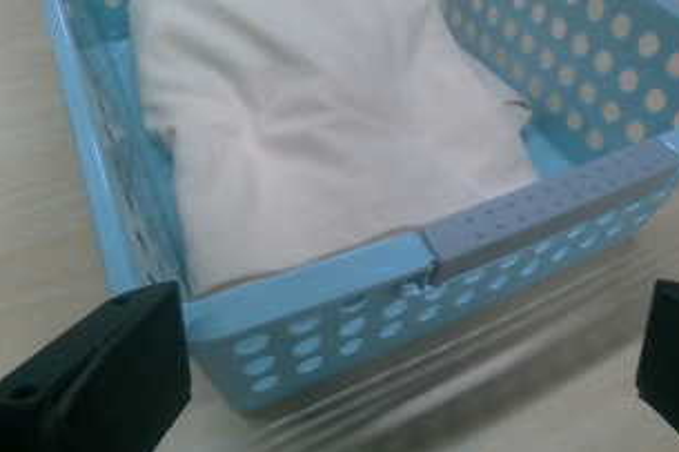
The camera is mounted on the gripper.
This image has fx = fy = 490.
1. Would the grey dimpled grip strip sit on the right once the photo is rotated through 180 degrees?
A) no
B) yes
A
2. Would the grey dimpled grip strip mostly fit inside a crop of the image's left half?
A) no
B) yes
A
